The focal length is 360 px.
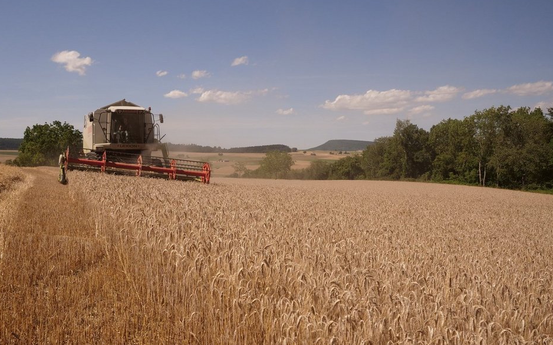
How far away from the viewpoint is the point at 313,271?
3.50 metres

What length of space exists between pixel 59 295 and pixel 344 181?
1805 inches

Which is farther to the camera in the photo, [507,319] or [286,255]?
[286,255]

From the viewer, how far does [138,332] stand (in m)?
3.35

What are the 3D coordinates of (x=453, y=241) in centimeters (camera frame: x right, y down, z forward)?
(296, 118, 650)

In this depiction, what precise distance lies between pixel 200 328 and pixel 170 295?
24.5 inches

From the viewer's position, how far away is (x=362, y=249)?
4.81 metres

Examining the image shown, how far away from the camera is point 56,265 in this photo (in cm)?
498

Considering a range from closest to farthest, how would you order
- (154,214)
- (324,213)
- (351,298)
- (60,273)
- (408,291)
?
(351,298) < (408,291) < (60,273) < (154,214) < (324,213)

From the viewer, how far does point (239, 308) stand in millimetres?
2889

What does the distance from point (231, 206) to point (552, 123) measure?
54850 mm

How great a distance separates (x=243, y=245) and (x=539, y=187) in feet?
167

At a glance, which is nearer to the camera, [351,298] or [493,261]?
[351,298]

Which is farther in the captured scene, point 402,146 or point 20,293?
point 402,146

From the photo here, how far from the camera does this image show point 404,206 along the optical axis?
42.1ft

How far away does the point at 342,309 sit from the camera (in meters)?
2.59

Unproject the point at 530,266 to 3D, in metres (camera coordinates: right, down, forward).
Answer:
(3.11, 1.18, 4.85)

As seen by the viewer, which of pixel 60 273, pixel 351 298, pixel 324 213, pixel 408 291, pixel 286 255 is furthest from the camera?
pixel 324 213

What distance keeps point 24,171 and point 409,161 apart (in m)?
58.6

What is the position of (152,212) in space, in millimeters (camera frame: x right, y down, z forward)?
(-2140, 702, 6075)

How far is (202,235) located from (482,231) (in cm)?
619

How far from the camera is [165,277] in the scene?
3.88m

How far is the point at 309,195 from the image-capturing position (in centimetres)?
1637
